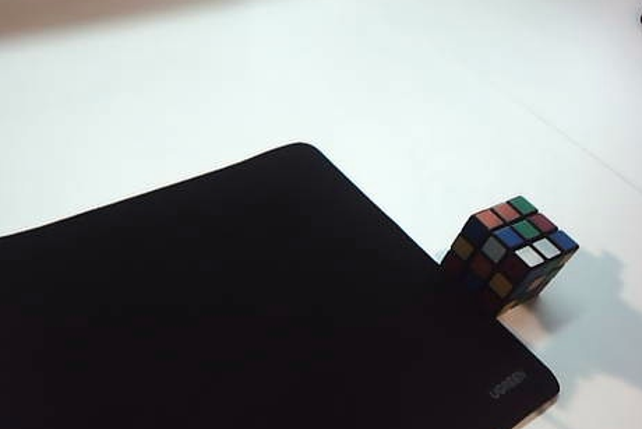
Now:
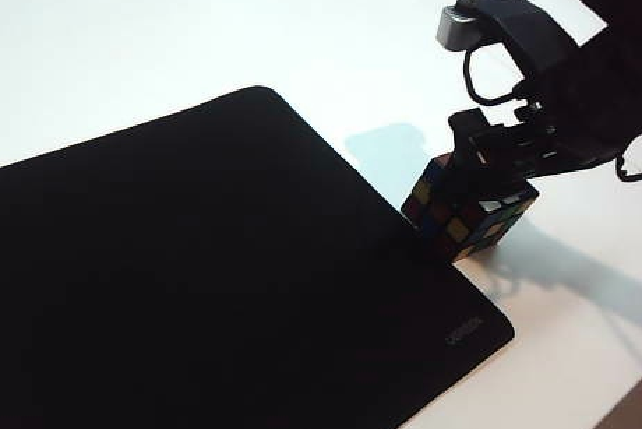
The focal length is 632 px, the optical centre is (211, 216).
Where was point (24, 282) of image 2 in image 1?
[75, 330]
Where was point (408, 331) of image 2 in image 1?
[450, 385]
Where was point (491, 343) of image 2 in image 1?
[536, 397]
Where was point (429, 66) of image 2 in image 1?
[467, 122]
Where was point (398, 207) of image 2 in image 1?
[439, 262]
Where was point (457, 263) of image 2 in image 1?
[501, 317]
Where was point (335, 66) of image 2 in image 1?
[374, 123]
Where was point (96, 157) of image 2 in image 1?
[145, 211]
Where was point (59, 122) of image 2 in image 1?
[110, 178]
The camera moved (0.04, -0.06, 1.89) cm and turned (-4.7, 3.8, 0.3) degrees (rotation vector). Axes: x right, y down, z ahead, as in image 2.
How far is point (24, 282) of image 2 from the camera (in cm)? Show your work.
Same point in image 1: (75, 330)
Lens distortion: small
Without the rotation = (75, 330) rotated by (4.7, -3.8, -0.3) degrees = (33, 279)
Shift in x = 33 - 24 = 9 px, too small to triangulate
Depth ~ 38.9 cm
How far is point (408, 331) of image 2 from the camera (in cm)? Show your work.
Same point in image 1: (450, 385)
Lens distortion: small
Without the rotation = (450, 385) rotated by (4.7, -3.8, -0.3) degrees = (400, 326)
Shift in x = 400 - 408 = -8 px, too small to triangulate
Depth ~ 42.2 cm
